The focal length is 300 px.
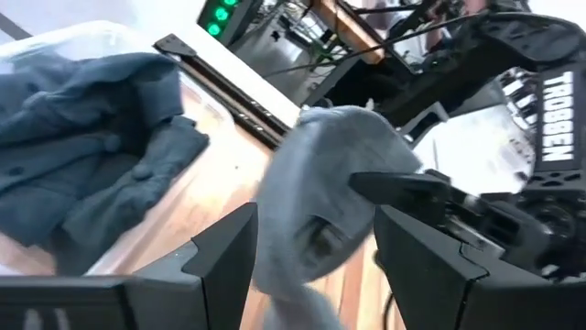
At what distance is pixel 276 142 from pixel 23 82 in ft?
1.348

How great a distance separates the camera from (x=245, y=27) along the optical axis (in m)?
1.747

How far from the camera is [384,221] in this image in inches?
3.88

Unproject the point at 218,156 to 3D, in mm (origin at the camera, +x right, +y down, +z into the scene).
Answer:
(-132, -20, 511)

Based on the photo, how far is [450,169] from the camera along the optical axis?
301.2 cm

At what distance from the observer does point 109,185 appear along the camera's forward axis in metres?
0.243

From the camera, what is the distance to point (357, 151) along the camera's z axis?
0.243m

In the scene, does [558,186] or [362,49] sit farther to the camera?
[362,49]

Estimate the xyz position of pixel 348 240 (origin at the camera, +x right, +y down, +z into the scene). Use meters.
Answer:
(0.046, 0.063, 0.255)

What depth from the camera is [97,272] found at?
0.206 m

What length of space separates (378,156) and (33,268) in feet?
1.162

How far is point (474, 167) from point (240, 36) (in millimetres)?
2909

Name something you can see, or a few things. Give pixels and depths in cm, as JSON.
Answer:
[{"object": "held hat", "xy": [320, 183], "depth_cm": 23.8}]

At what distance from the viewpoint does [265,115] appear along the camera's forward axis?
1.998ft

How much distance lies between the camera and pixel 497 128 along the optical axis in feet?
13.174

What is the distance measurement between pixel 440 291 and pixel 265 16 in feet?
7.957

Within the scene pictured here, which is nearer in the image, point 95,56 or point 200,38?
point 95,56

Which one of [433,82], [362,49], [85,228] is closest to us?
[85,228]
